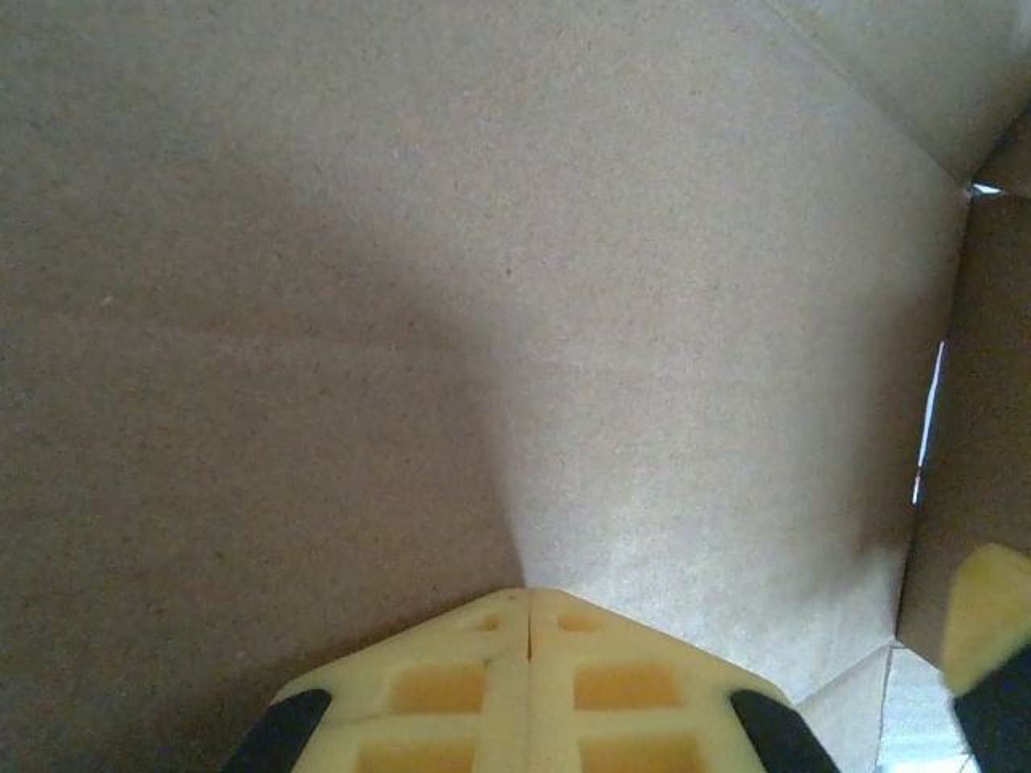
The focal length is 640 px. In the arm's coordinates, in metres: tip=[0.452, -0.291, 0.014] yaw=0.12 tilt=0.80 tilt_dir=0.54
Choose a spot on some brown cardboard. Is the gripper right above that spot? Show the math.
Brown cardboard: pixel (485, 242)
Spot straight below the gripper: (514, 617)
Error right in the picture: about -0.007 m
Error up in the picture: about 0.054 m
Picture right, in the arm's axes = (cos(yaw), sin(yaw)) = (cos(0.12), sin(0.12)) = (0.993, 0.120)
Picture up, in the arm's axes = (-sin(yaw), cos(yaw)) = (-0.120, 0.993)
Move = error right * picture right + error up * picture up = -0.007 * (0.993, 0.120) + 0.054 * (-0.120, 0.993) = (-0.013, 0.053) m
New position = tip + move = (0.452, -0.291) + (-0.013, 0.053) = (0.439, -0.238) m
Distance to move = sqrt((-0.013)^2 + 0.053^2) = 0.055 m
Lined up (within 0.02 m)? 0.055 >= 0.02, so no
